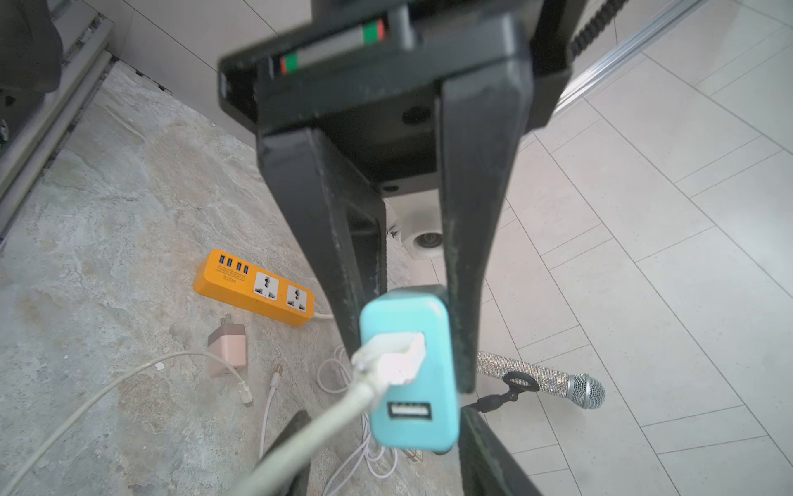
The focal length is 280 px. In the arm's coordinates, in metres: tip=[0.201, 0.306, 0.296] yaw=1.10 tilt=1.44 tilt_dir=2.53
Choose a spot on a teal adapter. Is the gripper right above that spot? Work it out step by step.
Teal adapter: at (437, 370)
Spot straight below the gripper: (385, 421)
Gap right in the image ≈ -0.015 m (measured in the arm's xy plane; from this camera angle, the point appears right of the landing spot)
Gap up in the image ≈ -0.003 m
Image right, in the arm's axes = (cos(yaw), sin(yaw)) = (cos(1.10), sin(1.10)) = (0.454, 0.891)
Image up, in the arm's axes = (-sin(yaw), cos(yaw)) = (-0.891, 0.454)
Move = gap right · image right + gap up · image up = -0.015 · (0.454, 0.891) + (-0.003) · (-0.891, 0.454) = (-0.004, -0.015) m
Target = tip + move = (0.201, 0.306) + (-0.004, -0.015) = (0.197, 0.291) m
Length of the move = √((-0.004)² + (-0.015)²) = 0.016 m
Lined up (within 0.02 m)? 0.016 < 0.02, so yes
